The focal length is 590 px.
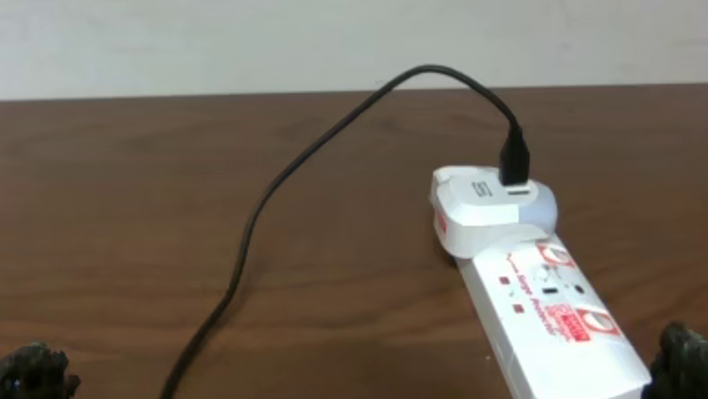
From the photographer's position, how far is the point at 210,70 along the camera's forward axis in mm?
598

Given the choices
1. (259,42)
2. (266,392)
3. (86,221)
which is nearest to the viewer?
(266,392)

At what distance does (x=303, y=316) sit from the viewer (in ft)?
1.131

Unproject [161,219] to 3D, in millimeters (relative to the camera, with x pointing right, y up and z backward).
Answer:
(-139, -14, -422)

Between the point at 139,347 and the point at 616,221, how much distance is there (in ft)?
1.099

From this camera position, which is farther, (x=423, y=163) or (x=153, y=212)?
(x=423, y=163)

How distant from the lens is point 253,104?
59.3 centimetres

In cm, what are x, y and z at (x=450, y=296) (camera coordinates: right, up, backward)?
(5.8, -5.8, -36.3)

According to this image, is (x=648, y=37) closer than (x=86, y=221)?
No

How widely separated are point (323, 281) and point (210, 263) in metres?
0.075

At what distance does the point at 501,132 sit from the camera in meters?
0.553

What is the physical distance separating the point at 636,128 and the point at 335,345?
1.310ft

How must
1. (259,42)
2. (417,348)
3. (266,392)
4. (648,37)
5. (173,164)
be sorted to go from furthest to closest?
1. (648,37)
2. (259,42)
3. (173,164)
4. (417,348)
5. (266,392)

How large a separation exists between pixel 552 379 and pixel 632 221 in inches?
8.00

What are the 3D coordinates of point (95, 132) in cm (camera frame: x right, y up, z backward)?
(-23.8, 6.2, -53.4)

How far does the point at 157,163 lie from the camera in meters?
0.492

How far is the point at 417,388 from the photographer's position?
0.998 ft

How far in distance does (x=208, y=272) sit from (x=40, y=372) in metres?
0.288

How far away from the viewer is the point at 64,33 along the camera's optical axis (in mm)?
559

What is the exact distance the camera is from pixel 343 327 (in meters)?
0.339

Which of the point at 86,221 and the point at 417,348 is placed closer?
the point at 417,348

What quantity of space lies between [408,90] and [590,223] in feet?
0.876

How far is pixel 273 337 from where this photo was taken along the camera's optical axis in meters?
0.330
